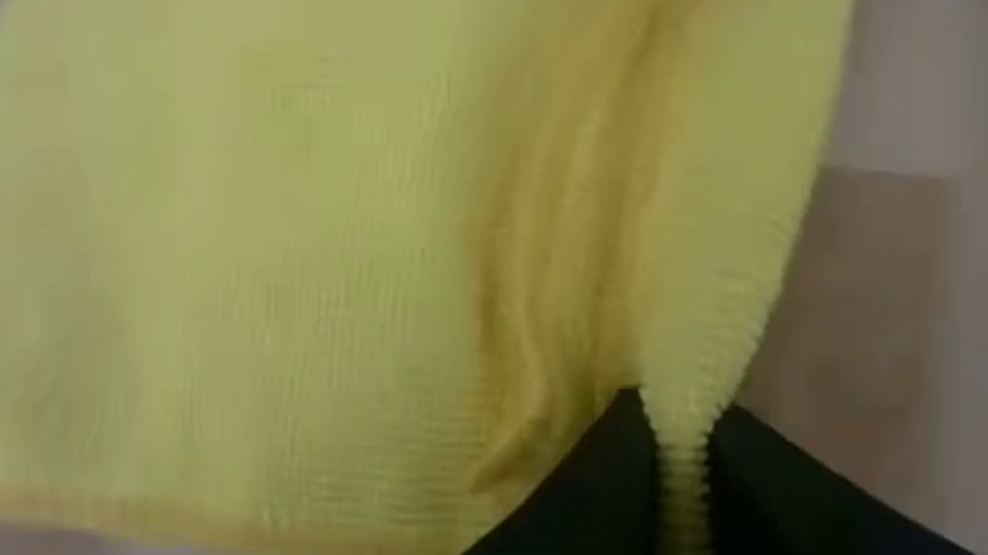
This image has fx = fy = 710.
What is the full left/right, up/down, forward/back move of the jaws toward the yellow towel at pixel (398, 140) (mm)?
Head 42 millimeters to the left, 41 millimeters up and 18 millimeters forward.
